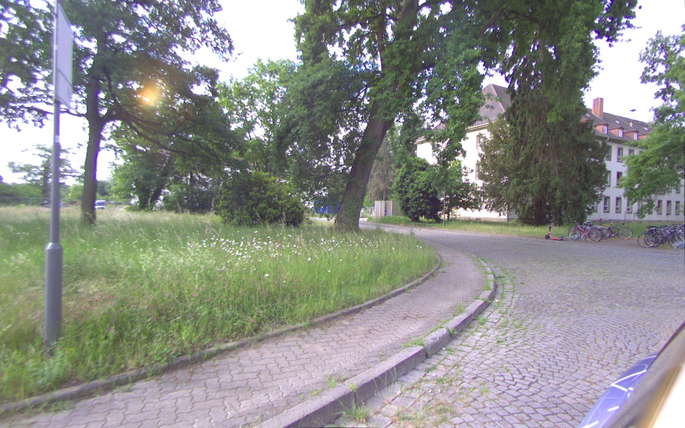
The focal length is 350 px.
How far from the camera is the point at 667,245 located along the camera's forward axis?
696 inches

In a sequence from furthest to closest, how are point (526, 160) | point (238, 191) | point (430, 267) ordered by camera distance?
point (526, 160) → point (238, 191) → point (430, 267)

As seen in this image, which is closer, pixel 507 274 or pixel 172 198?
pixel 507 274

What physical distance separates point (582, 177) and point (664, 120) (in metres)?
13.0

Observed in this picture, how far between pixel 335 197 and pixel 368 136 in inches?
145

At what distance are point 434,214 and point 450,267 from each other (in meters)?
26.5

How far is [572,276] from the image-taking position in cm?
890

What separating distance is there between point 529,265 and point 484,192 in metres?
23.7

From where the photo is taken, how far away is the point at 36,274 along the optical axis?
3834 mm

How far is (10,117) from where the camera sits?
17165 millimetres

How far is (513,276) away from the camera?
8865 millimetres

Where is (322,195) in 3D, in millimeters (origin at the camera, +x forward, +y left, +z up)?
(17447, 746, 660)

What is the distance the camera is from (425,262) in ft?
28.9

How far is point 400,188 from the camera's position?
36.1m

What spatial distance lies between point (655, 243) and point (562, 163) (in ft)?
39.2

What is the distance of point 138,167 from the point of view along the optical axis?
3909cm

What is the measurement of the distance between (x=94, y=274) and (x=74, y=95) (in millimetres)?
2263

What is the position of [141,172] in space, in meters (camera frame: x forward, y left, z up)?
(38.66, 21.39, 3.94)

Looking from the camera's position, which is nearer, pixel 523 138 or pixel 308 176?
pixel 308 176

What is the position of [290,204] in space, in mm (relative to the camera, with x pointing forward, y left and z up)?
(22408, 2988, 324)

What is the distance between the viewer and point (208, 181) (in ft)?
130

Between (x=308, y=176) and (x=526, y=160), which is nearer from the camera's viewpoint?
(x=308, y=176)

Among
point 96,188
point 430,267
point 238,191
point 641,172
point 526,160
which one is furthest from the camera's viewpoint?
point 641,172
